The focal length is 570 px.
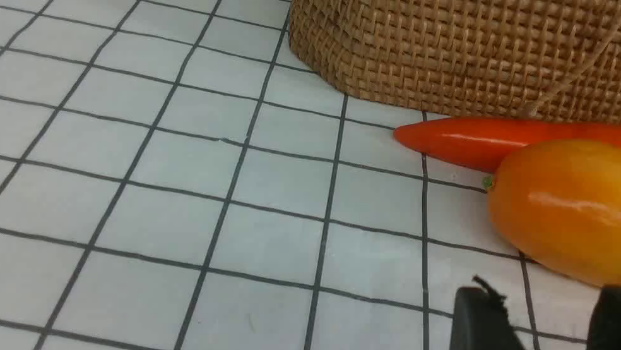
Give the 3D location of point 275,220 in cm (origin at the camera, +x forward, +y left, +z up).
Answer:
(26.2, 1.6, -2.1)

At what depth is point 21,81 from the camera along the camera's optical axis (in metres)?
0.30

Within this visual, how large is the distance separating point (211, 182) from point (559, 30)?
19.9 centimetres

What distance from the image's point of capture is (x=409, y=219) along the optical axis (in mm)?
276

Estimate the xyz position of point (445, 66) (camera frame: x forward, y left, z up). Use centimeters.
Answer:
(32.2, -7.6, 6.1)

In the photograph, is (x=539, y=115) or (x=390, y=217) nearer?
(x=390, y=217)

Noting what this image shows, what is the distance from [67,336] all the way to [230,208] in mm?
87

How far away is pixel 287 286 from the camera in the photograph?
237 mm

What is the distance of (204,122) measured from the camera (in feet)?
0.99

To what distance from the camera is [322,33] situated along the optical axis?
1.117 ft

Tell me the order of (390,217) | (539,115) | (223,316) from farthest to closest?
(539,115) > (390,217) > (223,316)

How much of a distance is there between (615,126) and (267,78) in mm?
202

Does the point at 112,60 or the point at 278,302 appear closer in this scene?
the point at 278,302

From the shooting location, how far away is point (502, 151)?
0.30m

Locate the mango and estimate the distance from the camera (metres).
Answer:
[604, 215], 0.235 metres

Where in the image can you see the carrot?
(522, 139)

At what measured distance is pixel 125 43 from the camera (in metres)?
0.34

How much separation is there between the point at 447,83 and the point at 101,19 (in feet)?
0.69

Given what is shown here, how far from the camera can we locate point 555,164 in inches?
9.87
